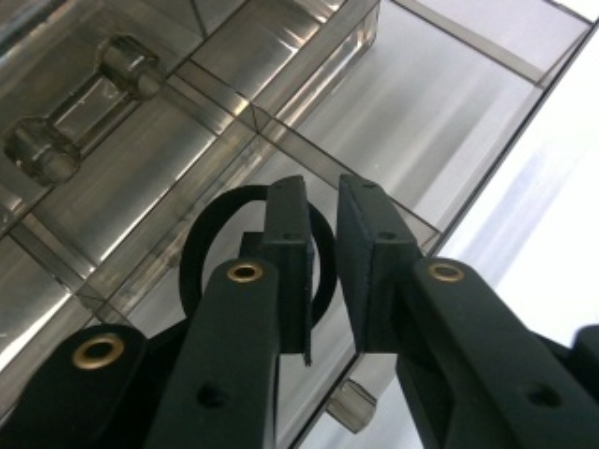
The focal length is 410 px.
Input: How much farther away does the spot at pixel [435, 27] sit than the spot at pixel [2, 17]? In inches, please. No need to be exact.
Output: Roughly 5 in farther from the camera.
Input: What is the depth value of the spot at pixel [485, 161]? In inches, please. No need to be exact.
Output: Close to 7 in.
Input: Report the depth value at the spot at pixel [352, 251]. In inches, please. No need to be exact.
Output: It's about 4 in away.
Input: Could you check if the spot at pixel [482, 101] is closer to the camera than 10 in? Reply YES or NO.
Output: YES.
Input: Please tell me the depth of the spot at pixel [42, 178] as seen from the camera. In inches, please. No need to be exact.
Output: Looks like 3 in.
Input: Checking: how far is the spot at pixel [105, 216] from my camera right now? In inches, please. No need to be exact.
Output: That's 6 in.
